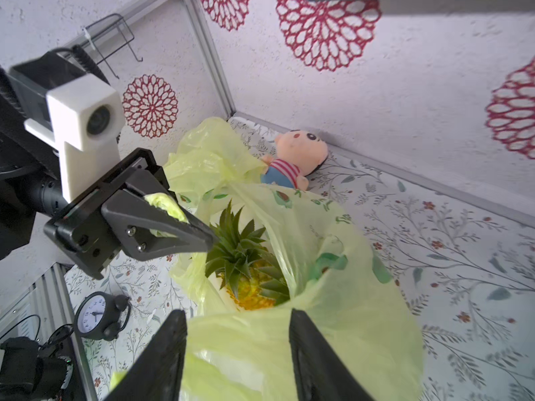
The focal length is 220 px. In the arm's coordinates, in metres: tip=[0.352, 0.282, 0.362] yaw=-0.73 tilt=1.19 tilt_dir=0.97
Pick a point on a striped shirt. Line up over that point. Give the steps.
Striped shirt: at (287, 170)
Where the gripper would land: (309, 381)
Offset right in the picture ≈ 0.025 m, ignoring height (the point only appears left of the landing spot because of the viewpoint)
Offset up in the picture ≈ 0.339 m
Picture right, in the arm's axes = (cos(yaw), sin(yaw)) = (cos(-0.73), sin(-0.73)) = (0.745, -0.667)
Picture up, in the arm's axes = (-sin(yaw), cos(yaw)) = (0.667, 0.745)
Move = offset right × picture right + offset up × picture up = 0.025 × (0.745, -0.667) + 0.339 × (0.667, 0.745) = (0.245, 0.236) m
New position = tip + move = (0.352, 0.282) + (0.245, 0.236) = (0.597, 0.518) m
Distance to move = √(0.245² + 0.236²) = 0.340 m
Lined up before the move (within 0.02 m)? 0.340 ≥ 0.02, so no
